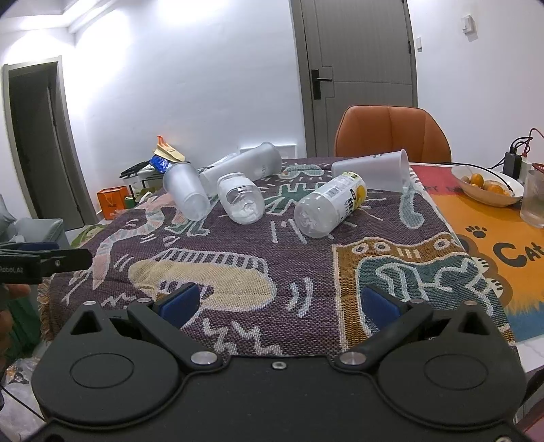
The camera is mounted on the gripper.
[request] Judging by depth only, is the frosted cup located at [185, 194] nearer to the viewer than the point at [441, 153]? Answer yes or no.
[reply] Yes
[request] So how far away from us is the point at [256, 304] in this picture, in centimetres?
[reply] 26 centimetres
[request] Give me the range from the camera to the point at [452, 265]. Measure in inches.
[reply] 10 inches
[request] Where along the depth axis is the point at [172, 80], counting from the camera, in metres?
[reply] 1.73 metres
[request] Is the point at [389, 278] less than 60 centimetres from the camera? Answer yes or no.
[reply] Yes
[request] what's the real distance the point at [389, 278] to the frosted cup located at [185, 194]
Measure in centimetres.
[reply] 36 centimetres
